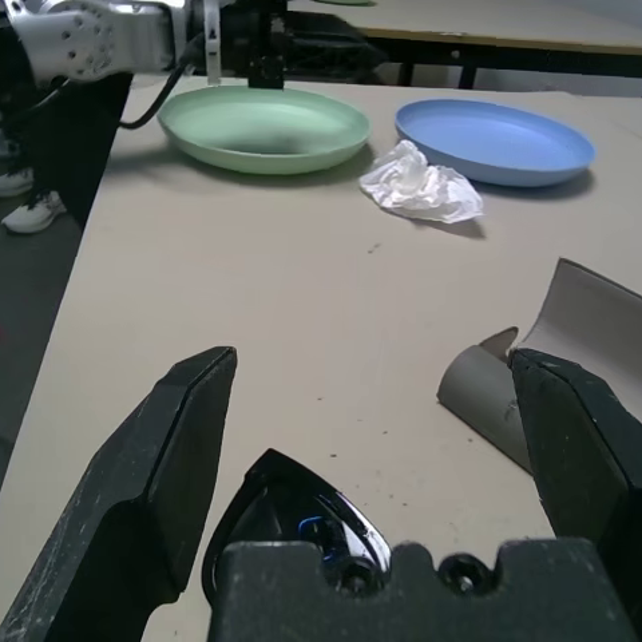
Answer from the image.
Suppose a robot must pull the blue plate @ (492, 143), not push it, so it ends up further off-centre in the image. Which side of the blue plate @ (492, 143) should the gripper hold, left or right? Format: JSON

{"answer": "right"}

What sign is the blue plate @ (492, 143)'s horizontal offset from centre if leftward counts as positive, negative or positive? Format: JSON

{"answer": "negative"}

